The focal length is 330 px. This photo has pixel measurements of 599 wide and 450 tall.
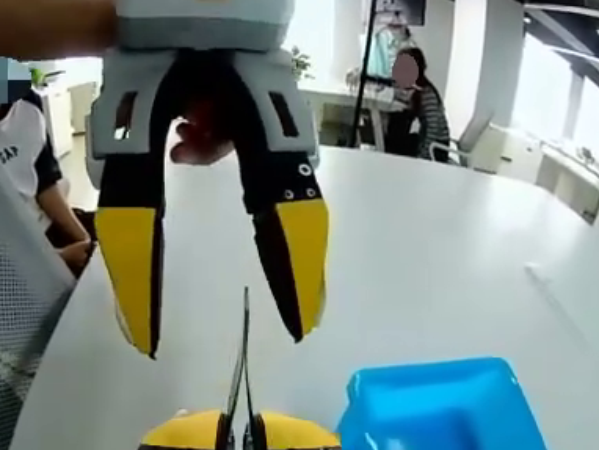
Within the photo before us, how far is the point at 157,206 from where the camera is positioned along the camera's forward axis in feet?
0.33

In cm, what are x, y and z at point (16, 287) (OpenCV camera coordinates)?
(-22.8, 4.5, 19.3)

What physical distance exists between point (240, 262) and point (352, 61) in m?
4.05

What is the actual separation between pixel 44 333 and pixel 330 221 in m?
0.35

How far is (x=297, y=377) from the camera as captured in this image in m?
0.21

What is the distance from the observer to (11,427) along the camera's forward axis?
0.451 ft

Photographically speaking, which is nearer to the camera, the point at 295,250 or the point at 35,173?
the point at 295,250

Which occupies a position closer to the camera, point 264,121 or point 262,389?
point 264,121

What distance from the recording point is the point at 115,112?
10.9 cm

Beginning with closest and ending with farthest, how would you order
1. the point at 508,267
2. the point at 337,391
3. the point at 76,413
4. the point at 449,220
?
1. the point at 76,413
2. the point at 337,391
3. the point at 508,267
4. the point at 449,220

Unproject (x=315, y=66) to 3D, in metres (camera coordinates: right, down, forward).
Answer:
(0.258, -1.921, 3.703)

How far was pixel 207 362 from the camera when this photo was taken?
0.697ft

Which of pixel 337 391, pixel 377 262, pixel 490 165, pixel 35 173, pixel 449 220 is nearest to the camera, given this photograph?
pixel 337 391

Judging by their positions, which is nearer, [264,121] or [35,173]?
[264,121]

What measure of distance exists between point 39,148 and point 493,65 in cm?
457.8

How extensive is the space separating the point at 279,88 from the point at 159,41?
0.06 metres

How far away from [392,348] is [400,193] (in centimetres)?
36.1

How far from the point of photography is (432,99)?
2.06 metres

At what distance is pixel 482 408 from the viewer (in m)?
0.18

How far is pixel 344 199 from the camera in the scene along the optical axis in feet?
1.62

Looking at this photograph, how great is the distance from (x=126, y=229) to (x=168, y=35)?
0.09 metres

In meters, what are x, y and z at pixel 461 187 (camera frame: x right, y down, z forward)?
(0.361, -0.090, 0.669)

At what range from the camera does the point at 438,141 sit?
2.17m
